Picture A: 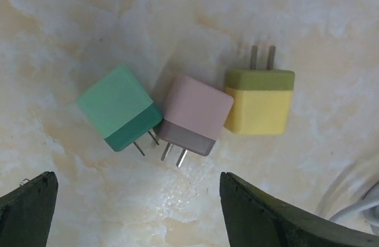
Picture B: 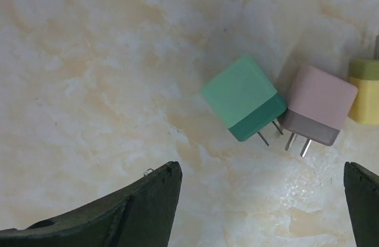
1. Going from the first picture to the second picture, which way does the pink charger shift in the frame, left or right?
right
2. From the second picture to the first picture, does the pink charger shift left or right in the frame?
left
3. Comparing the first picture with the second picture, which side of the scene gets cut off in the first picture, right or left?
left
